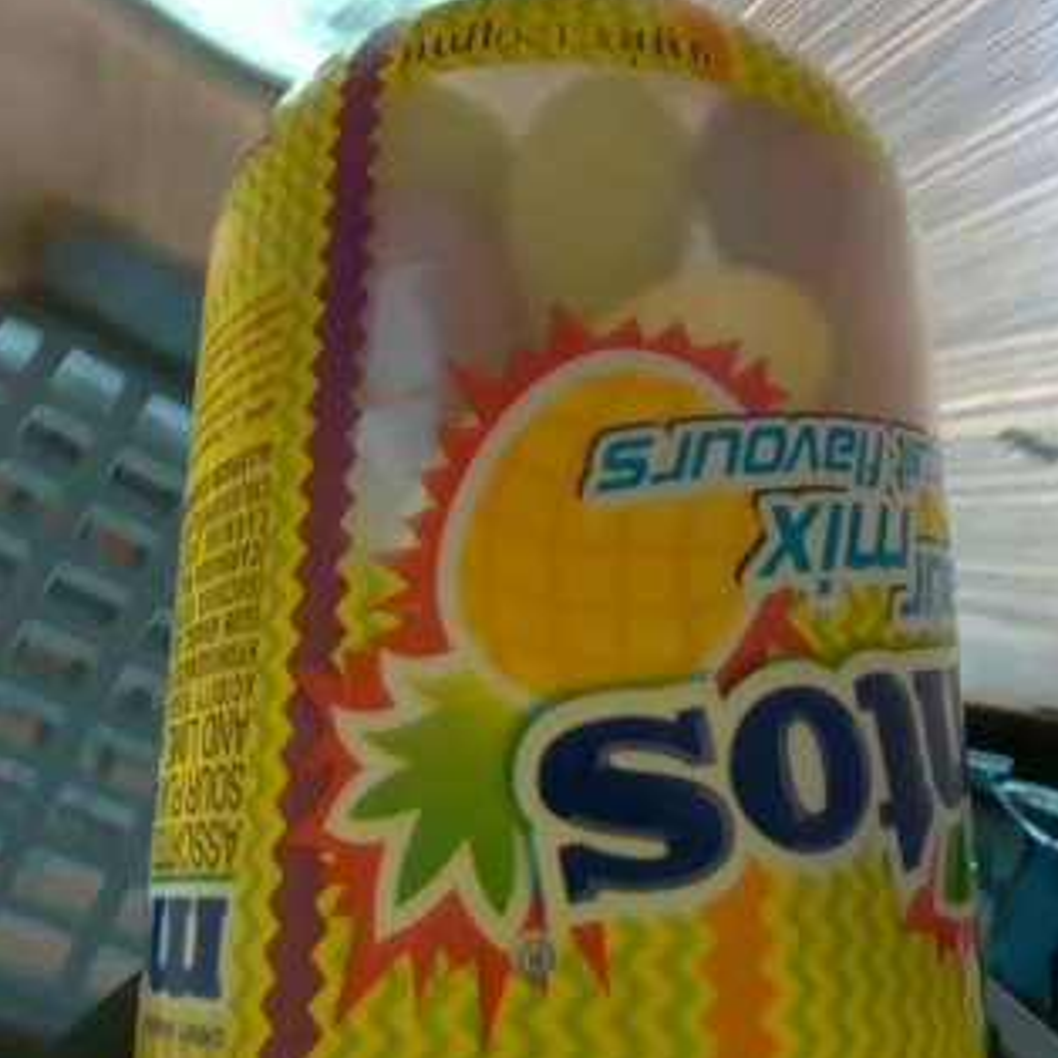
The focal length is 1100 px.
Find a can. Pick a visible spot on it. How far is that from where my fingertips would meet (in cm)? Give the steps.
Where the fingertips would meet: pixel (570, 977), depth ≈ 9.5 cm
Can: pixel (564, 931), depth ≈ 5.9 cm
Ahead = object depth − fingertip depth = 5.9 − 9.5 = -3.6 cm
Right of the fingertips ≈ 0.0 cm
Down from the fingertips ≈ -1.6 cm
Straight-line distance = √(ahead² + right² + down²) = √((-3.6)² + 0.0² + (-1.6)²) = 3.9 cm
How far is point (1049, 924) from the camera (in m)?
0.45
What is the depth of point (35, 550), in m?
0.37
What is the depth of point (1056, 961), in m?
0.44
